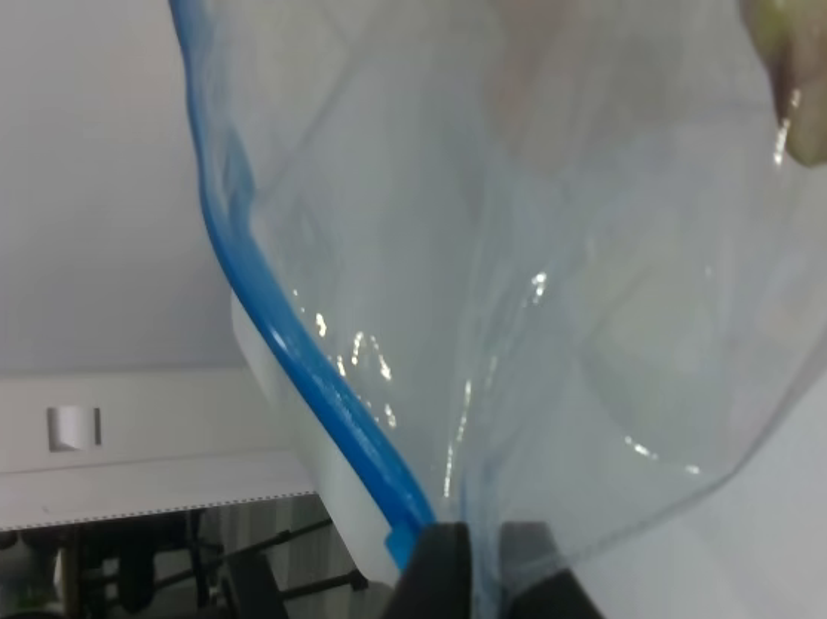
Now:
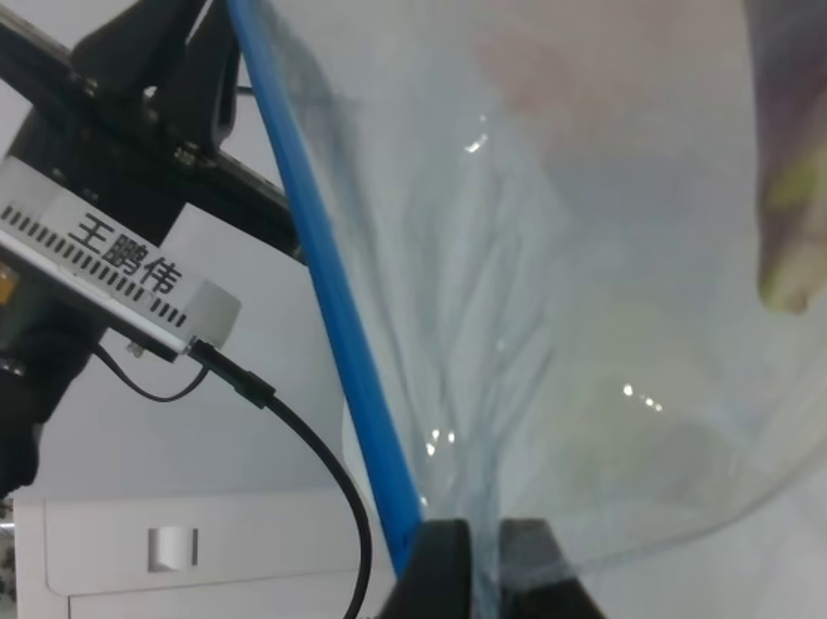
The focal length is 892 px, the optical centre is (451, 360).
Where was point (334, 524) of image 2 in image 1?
[246, 403]
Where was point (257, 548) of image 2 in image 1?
[165, 427]
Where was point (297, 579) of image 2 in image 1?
[210, 458]
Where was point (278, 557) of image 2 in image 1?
[188, 436]
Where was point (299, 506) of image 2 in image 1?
[207, 385]
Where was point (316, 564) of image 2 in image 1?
[229, 443]
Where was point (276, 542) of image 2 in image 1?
[186, 421]
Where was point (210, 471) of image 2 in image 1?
[108, 348]
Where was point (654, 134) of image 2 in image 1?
out of view
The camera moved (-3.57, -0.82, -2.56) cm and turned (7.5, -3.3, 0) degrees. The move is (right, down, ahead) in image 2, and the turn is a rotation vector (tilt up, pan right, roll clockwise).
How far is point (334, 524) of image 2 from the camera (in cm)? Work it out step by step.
Same point in image 1: (246, 403)
Lens distortion: small
Without the rotation = (246, 403) rotated by (-7.5, 3.3, 0) degrees = (297, 520)
Disparity in x = 297 − 334 = -37 px
Pixels from centre = 297 − 451 = -154 px
Depth = (focal length × move right − pixels from centre × move ahead) ÷ disparity = (892 × (-3.57) − (-154) × (-2.56)) ÷ (-37) = (-3184.44 − 394.24) ÷ (-37) = -3578.68 ÷ (-37) = 96.7 cm
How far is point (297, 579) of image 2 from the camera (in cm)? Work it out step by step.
Same point in image 1: (210, 458)
Lens distortion: small
Without the rotation = (210, 458) rotated by (-7.5, 3.3, 0) degrees = (260, 576)
Disparity in x = 260 − 297 = -37 px
Pixels from centre = 260 − 451 = -191 px
Depth = (focal length × move right − pixels from centre × move ahead) ÷ disparity = (892 × (-3.57) − (-191) × (-2.56)) ÷ (-37) = (-3184.44 − 488.96) ÷ (-37) = -3673.4 ÷ (-37) = 99.3 cm
